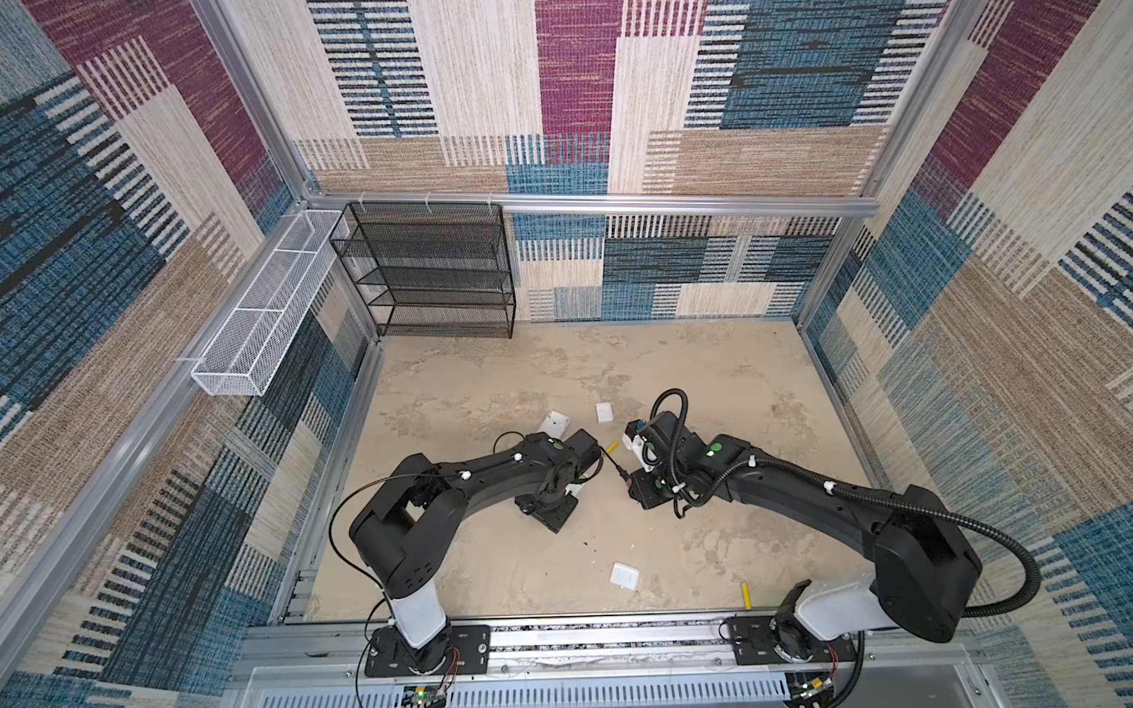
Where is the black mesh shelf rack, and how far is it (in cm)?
(423, 271), 112.5 cm
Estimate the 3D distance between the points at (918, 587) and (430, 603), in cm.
55.4
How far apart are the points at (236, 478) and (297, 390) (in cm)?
21.8
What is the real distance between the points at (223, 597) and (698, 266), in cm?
116.9
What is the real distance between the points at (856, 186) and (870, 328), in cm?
31.2
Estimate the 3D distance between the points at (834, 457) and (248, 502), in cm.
115.9
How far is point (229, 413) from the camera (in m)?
0.74
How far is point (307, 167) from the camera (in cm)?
91.2
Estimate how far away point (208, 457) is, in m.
0.70
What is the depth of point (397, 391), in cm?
109.9
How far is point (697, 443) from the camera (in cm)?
67.6
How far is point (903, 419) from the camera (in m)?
0.91
